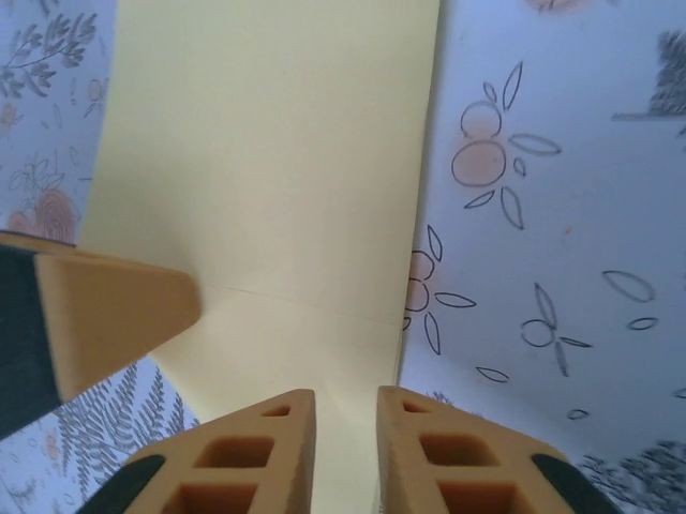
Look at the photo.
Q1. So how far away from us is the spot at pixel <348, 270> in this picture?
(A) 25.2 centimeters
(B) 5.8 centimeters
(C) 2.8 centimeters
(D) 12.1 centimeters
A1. D

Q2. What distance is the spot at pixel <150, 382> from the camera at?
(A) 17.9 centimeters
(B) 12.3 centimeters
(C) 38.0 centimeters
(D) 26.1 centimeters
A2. A

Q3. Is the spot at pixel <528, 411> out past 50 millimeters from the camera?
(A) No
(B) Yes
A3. B

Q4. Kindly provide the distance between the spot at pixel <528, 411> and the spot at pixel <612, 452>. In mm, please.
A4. 18 millimeters

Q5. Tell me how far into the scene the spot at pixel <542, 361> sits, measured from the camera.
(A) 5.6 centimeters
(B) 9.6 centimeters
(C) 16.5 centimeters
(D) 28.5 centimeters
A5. B

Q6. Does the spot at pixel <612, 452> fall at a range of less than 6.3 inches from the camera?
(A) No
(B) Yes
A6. B

